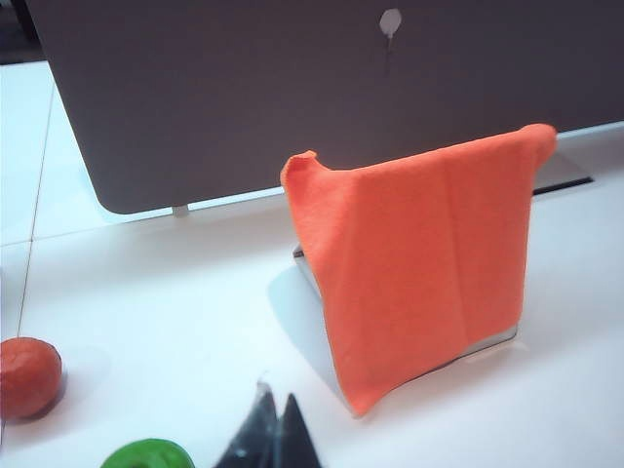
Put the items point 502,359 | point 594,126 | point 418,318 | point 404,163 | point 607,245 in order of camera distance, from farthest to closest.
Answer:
1. point 594,126
2. point 607,245
3. point 502,359
4. point 418,318
5. point 404,163

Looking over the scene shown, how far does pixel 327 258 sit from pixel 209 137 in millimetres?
317

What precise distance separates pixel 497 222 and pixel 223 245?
0.364 m

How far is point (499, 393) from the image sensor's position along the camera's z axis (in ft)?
1.518

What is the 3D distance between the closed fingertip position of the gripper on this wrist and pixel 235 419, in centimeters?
37.2

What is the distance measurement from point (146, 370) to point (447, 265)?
0.328m

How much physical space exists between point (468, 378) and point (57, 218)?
0.598 meters

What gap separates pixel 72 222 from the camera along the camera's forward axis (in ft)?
2.115

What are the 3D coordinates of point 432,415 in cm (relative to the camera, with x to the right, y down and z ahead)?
(11.1, 18.0, 44.1)

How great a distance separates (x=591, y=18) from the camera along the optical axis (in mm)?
701

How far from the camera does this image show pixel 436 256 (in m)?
0.417

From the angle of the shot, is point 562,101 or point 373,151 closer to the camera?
point 373,151

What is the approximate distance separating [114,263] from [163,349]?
164mm

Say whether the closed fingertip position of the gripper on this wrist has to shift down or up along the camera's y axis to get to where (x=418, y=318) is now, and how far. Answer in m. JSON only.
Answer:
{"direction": "down", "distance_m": 0.044}

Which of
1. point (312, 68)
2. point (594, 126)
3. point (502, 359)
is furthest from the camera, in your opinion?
point (594, 126)

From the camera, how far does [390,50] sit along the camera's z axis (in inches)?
24.05

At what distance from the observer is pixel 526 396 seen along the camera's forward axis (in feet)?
1.514

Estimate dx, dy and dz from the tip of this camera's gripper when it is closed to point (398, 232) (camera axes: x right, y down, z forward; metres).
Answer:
(0.078, -0.040, 0.295)

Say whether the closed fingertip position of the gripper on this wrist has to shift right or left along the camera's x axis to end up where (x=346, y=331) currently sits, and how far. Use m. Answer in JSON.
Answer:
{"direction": "right", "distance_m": 0.034}

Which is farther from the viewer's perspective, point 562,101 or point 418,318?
point 562,101

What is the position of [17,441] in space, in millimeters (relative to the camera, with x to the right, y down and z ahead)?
(-280, 190, 406)

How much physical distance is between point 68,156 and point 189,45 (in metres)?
0.397

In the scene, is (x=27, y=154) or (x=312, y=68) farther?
(x=27, y=154)

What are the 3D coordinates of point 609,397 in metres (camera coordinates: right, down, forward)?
(0.302, 0.169, 0.462)

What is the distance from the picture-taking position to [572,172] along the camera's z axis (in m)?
0.797

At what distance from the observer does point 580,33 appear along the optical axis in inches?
28.08

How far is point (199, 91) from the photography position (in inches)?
21.75
